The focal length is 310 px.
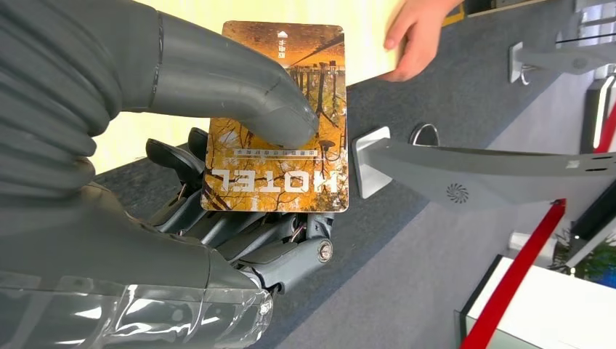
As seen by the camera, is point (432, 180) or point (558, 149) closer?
point (432, 180)

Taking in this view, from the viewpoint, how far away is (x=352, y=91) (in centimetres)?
156.0

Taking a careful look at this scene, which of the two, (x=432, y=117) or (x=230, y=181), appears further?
(x=432, y=117)

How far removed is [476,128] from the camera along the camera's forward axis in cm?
264.4

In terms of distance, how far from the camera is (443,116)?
224.0cm

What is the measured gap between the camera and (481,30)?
8.204ft

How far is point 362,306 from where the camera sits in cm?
187.5

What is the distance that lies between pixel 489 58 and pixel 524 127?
1300 mm

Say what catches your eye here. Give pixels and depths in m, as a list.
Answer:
- orange hotel key card (279, 169): 0.123 m

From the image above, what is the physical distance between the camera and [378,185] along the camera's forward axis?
1.76m

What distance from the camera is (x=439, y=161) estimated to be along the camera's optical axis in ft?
4.50

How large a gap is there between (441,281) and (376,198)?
1.26 m

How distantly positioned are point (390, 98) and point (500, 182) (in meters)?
0.82

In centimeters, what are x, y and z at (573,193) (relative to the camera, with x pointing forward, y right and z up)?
(99.5, 85.7, -4.8)

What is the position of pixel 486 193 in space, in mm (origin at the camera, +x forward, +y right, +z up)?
(1214, 699, -58)

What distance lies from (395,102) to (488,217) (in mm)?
2002

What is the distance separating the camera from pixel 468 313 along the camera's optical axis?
2892 mm

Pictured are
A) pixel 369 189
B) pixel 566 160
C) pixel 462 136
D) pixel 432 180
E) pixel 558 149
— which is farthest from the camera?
pixel 558 149
